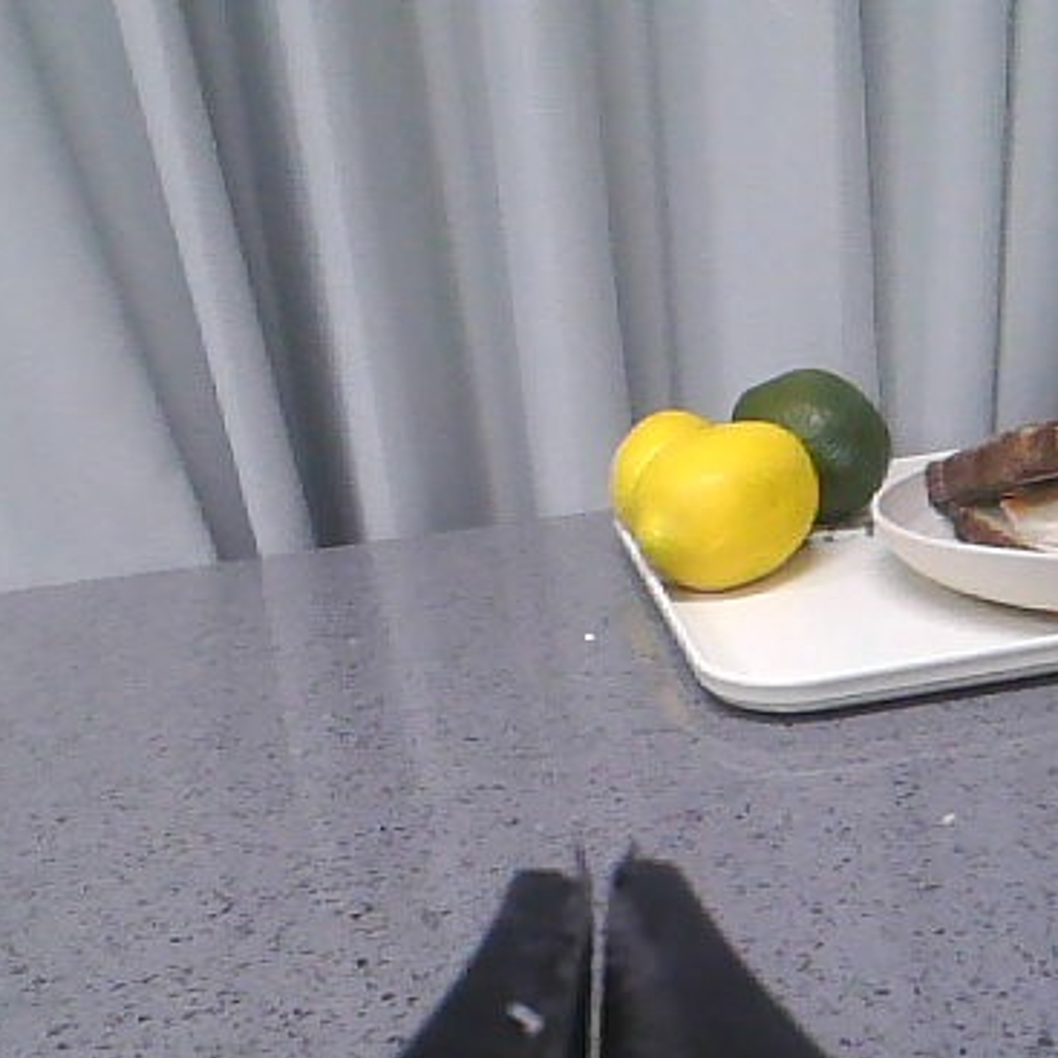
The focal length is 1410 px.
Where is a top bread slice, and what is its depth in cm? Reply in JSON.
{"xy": [1056, 448], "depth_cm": 47.8}
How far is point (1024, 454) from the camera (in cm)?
47.7
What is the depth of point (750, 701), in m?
0.43
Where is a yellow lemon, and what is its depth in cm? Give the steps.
Location: (722, 505)
Endpoints: (642, 547), (812, 462)
Apparent span = sqrt((812 - 642)^2 + (547 - 462)^2) = 190 px
Physical span ≈ 7.7 cm
Depth = focal length * physical span / apparent span = 1410 * 7.7 / 190 = 57.1 cm
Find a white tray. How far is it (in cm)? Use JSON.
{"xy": [837, 632], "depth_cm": 49.5}
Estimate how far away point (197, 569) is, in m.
0.71
